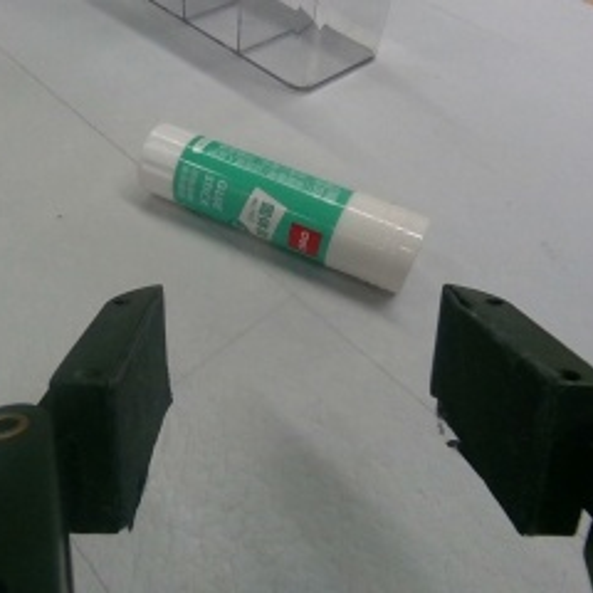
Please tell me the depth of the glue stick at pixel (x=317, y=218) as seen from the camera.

16.5cm or so.

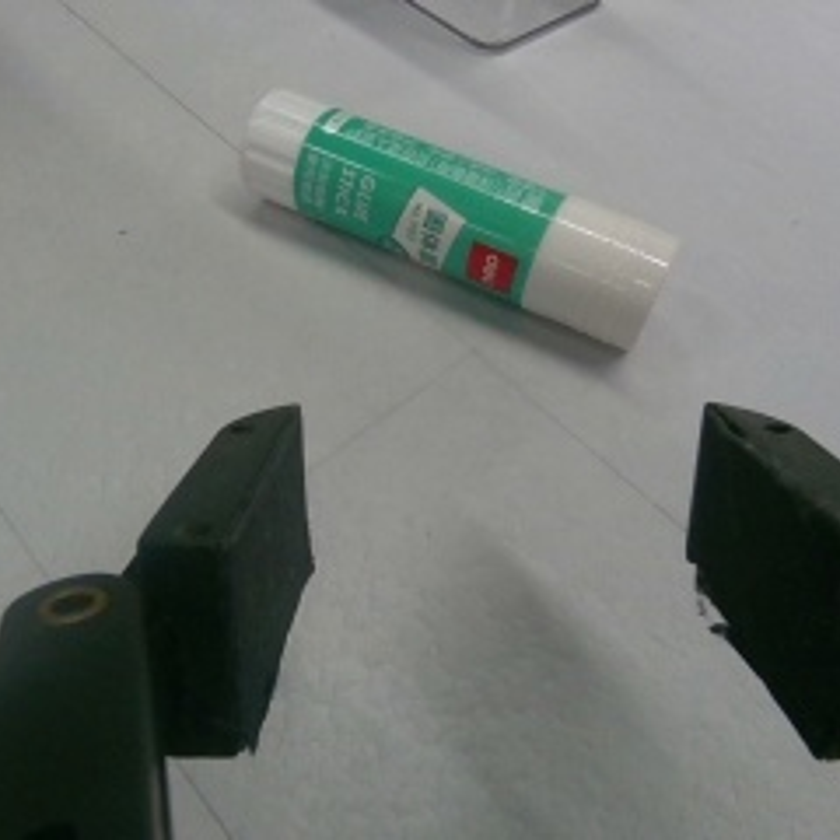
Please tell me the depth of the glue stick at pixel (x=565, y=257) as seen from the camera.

15.3cm or so.

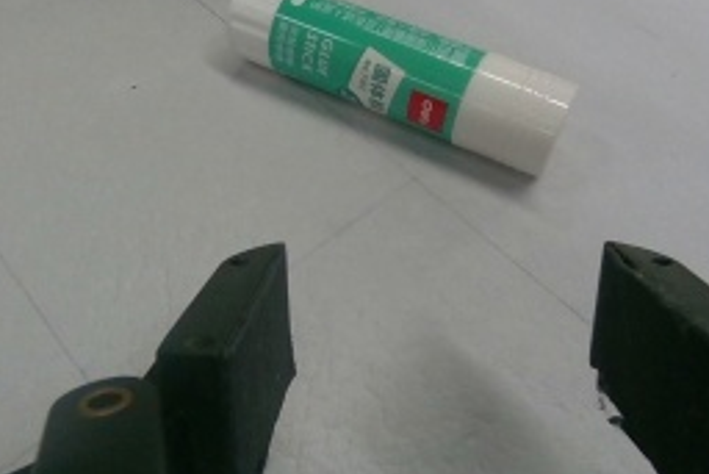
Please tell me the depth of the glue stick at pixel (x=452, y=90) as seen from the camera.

15.2cm or so.

